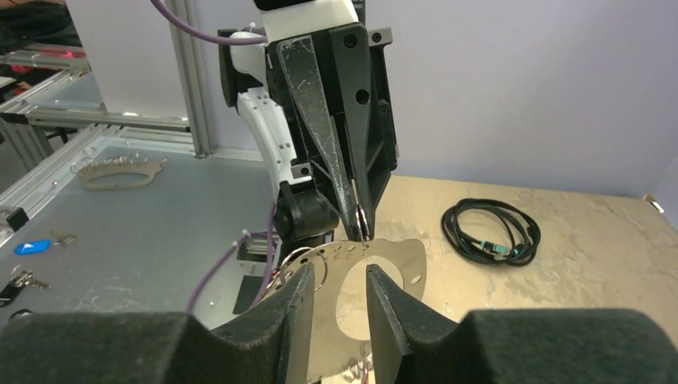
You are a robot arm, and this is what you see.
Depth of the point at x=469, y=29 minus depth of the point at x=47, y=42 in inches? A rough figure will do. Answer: -28
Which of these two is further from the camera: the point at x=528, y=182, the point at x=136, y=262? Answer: point at x=528, y=182
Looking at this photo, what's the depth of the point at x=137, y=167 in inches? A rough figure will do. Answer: 28
